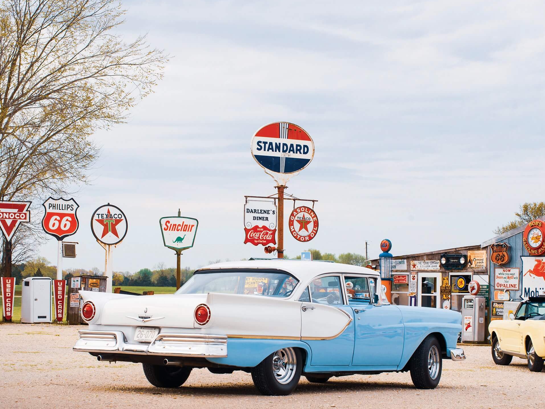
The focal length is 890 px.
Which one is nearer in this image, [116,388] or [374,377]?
[116,388]

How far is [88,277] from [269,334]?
24.2 metres

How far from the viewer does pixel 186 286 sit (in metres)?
11.2

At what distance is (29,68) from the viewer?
120ft

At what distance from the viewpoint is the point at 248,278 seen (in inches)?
434

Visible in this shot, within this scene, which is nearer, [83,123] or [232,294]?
[232,294]

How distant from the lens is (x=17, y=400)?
975 centimetres

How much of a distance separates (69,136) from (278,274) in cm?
2793

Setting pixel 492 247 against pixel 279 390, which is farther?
pixel 492 247

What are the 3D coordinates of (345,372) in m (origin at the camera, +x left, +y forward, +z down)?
(-0.95, 11.57, 2.17)

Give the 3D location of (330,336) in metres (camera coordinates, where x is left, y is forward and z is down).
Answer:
(-0.72, 11.16, 1.65)

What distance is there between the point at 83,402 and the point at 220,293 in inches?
74.3

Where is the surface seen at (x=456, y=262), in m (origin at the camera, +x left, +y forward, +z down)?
(-6.94, 33.93, 2.18)

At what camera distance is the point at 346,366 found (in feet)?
37.8

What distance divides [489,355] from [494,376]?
673 centimetres

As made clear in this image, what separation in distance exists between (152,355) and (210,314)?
82cm

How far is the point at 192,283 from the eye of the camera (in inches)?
443

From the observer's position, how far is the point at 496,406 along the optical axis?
1039 centimetres

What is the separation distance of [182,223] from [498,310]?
40.2 ft

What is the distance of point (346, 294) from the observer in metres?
11.7

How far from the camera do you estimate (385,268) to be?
38.1 metres

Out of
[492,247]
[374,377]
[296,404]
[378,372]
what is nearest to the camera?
[296,404]

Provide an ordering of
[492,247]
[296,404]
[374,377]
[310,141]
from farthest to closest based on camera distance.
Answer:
[492,247], [310,141], [374,377], [296,404]
